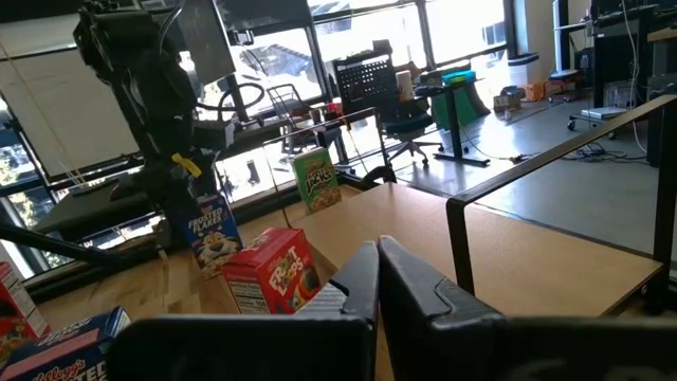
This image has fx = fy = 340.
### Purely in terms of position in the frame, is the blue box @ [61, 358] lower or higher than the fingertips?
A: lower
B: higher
A

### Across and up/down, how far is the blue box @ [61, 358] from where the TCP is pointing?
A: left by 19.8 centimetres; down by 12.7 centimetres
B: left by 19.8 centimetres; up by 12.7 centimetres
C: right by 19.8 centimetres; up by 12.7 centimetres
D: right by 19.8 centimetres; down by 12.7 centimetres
A

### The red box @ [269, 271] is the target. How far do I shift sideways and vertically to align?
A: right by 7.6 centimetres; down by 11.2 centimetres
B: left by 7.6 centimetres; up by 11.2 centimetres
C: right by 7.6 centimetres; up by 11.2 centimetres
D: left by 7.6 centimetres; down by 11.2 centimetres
D

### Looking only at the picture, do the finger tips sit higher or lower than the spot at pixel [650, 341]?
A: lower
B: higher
B

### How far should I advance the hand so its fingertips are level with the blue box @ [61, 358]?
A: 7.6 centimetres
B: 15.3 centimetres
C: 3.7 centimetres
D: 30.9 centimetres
A

